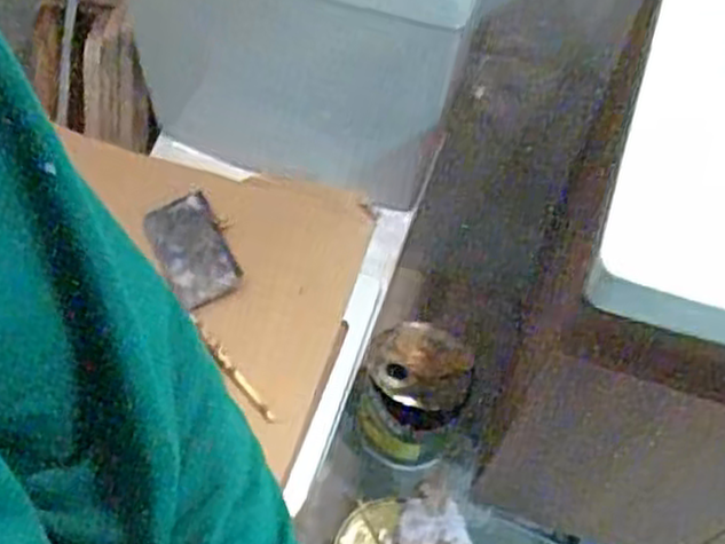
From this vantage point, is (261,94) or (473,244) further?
(473,244)

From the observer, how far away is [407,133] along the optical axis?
1084 millimetres

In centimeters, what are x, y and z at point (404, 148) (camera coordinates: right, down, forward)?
(5.1, -14.7, 110.9)

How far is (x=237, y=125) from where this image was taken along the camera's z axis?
1134 millimetres

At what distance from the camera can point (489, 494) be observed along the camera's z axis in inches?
51.27

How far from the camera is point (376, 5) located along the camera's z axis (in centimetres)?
85.8

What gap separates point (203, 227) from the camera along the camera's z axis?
3.147ft

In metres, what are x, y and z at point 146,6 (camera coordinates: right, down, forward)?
(-0.242, -0.294, 1.033)

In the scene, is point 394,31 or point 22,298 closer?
point 22,298

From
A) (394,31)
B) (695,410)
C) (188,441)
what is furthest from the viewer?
(695,410)

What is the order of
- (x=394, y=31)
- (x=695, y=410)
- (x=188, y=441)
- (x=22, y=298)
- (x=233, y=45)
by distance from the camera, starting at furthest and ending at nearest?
(x=695, y=410), (x=233, y=45), (x=394, y=31), (x=188, y=441), (x=22, y=298)

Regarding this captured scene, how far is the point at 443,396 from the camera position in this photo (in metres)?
1.212

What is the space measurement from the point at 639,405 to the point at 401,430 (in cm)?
31.9

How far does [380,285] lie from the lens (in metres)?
1.086

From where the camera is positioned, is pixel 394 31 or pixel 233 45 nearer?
pixel 394 31

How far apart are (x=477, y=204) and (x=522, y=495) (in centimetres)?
42.9

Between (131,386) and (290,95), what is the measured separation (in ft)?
2.560

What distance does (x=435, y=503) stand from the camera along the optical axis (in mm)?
1115

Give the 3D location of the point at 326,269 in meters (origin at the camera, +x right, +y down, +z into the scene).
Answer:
(-0.038, -0.001, 0.964)

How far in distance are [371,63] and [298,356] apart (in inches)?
12.46

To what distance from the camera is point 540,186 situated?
3.795 ft

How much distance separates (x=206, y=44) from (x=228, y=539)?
31.11 inches

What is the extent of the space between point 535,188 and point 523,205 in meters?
0.030
